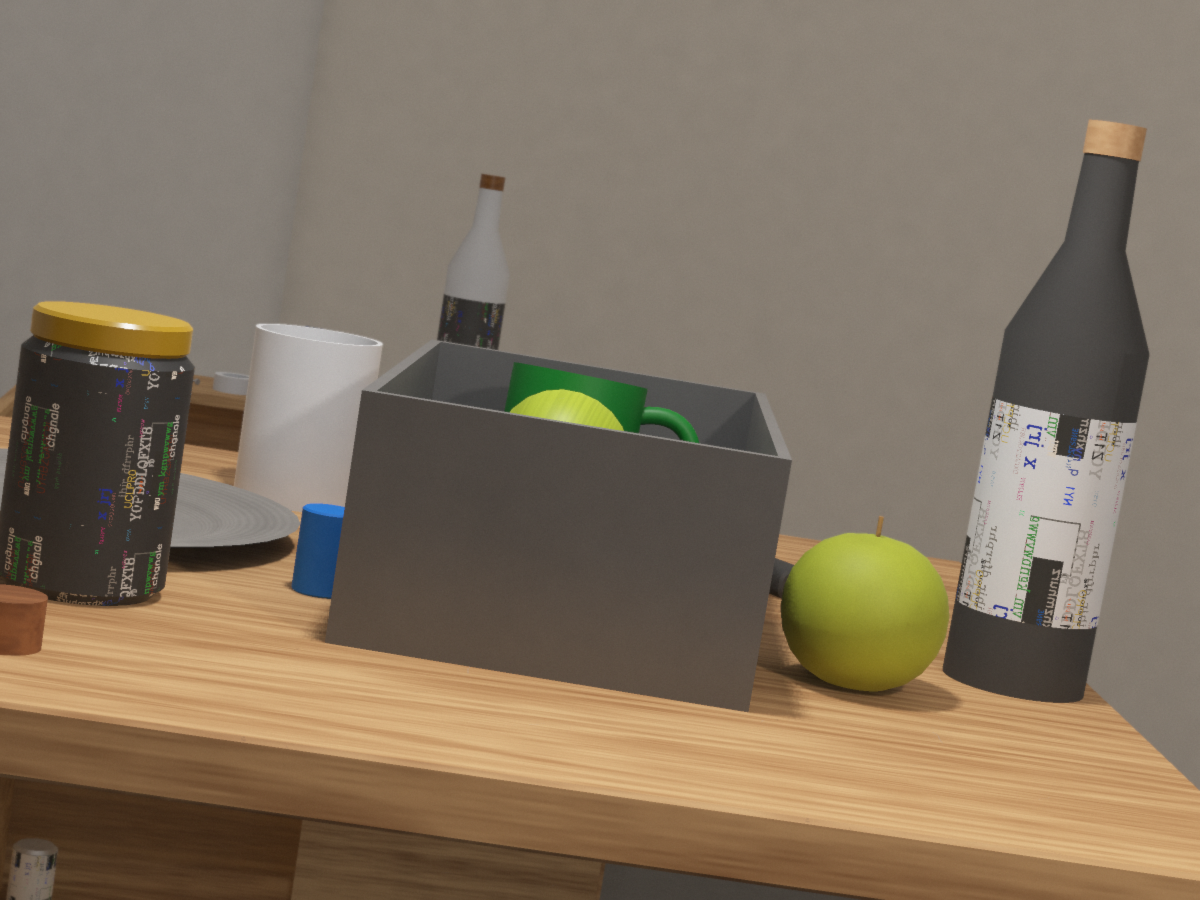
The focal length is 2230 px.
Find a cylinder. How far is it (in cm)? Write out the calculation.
Pixel: (317, 550)
Opposite edges: (310, 595), (324, 504)
Size in the image = sqrt((324 - 310)^2 + (595 - 504)^2) = 92 px
Actual size: about 4.7 cm
Distance from the camera = focal length * actual size / size in the image = 2230 * 4.7 / 92 = 113.9 cm
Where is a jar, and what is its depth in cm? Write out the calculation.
Pixel: (95, 453)
Opposite edges: (76, 603), (114, 307)
Size in the image = sqrt((114 - 76)^2 + (603 - 307)^2) = 298 px
Actual size: about 14.0 cm
Distance from the camera = focal length * actual size / size in the image = 2230 * 14.0 / 298 = 104.8 cm
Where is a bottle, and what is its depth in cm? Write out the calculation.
Pixel: (1056, 450)
Opposite edges: (1009, 696), (1118, 123)
Size in the image = sqrt((1118 - 1009)^2 + (696 - 123)^2) = 583 px
Actual size: about 30.2 cm
Distance from the camera = focal length * actual size / size in the image = 2230 * 30.2 / 583 = 115.5 cm
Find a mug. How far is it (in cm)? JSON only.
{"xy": [303, 413], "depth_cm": 135.5}
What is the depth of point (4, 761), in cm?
86.3
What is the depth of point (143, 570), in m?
1.05
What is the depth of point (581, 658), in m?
1.04
